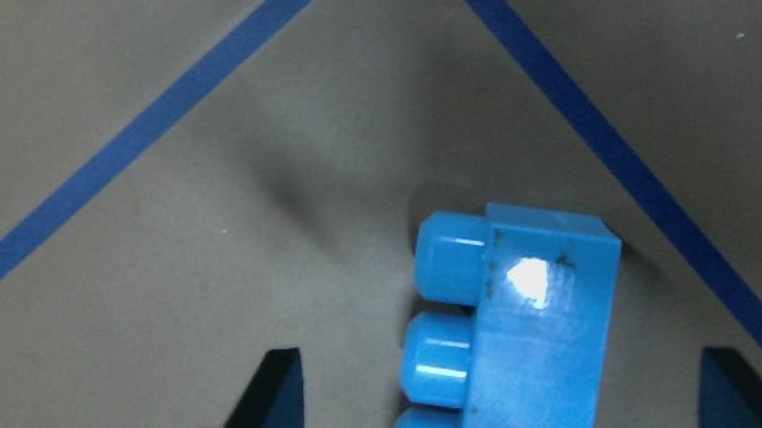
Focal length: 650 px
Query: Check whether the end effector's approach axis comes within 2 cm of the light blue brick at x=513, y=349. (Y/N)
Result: Y.
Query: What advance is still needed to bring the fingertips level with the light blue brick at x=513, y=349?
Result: Approx. 2.5 cm.
